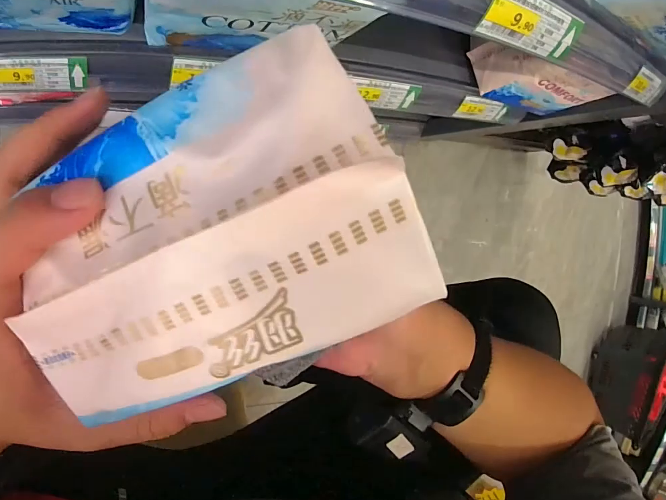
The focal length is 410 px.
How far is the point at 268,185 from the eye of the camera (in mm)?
91

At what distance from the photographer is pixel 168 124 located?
96 mm

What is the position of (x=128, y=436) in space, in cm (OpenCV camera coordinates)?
(-7.8, 8.2, 14.5)

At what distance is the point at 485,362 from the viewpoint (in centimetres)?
26.2

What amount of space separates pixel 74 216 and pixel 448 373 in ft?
0.755

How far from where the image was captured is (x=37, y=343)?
0.319ft

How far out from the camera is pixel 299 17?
0.234m

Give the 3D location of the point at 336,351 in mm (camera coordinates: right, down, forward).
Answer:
(4, 59, 235)

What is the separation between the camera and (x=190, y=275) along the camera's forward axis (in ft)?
0.302

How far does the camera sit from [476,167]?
38.41 inches

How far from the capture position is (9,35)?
0.218m

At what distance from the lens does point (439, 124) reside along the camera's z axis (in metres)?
0.721

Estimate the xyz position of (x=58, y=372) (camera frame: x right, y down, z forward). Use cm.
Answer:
(-7.9, 4.1, 10.1)
